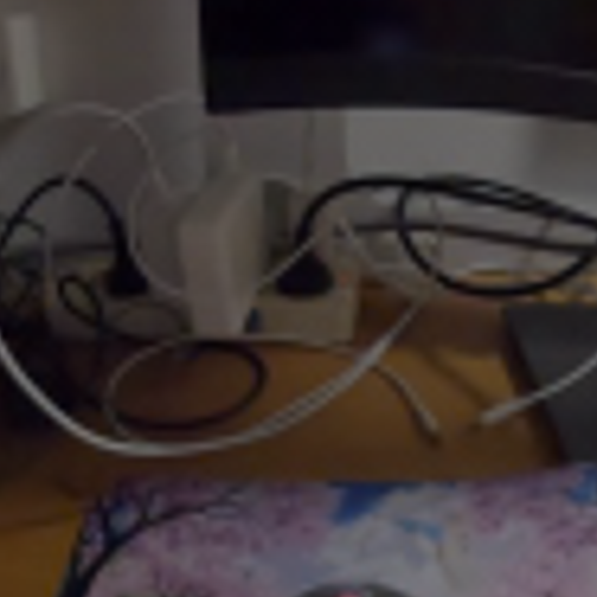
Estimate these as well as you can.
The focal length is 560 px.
The distance from the camera to the point at <176, 99> comes out to 0.418 metres.
Comparing how far the point at <536, 337> and the point at <381, 292> are from the camera, the nearer is the point at <536, 337>.
The estimated depth of the point at <356, 138> from the camera is 0.445 metres.
From the lens, the point at <234, 182> is about 0.341 metres away.
From where the picture was taken, the point at <561, 292> is about 0.405 metres away.
From the viewpoint of this photo, the point at <343, 304> is 0.367 metres away.
Measured in 3D, the distance from the point at <176, 99> to the point at <561, 292> is 0.335 metres.
